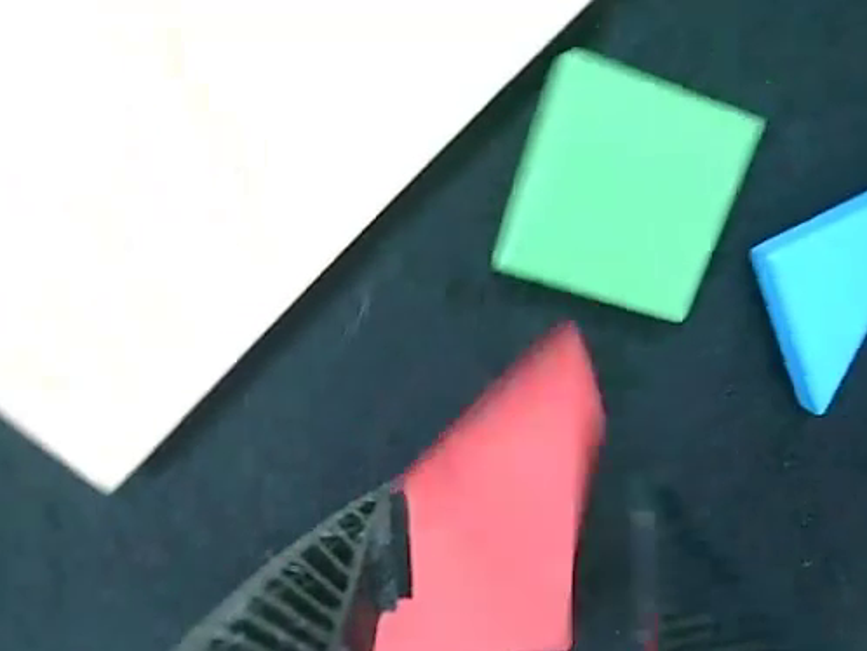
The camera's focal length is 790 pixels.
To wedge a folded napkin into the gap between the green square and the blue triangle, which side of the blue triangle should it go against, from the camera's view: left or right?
left

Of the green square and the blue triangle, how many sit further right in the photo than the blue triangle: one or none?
none

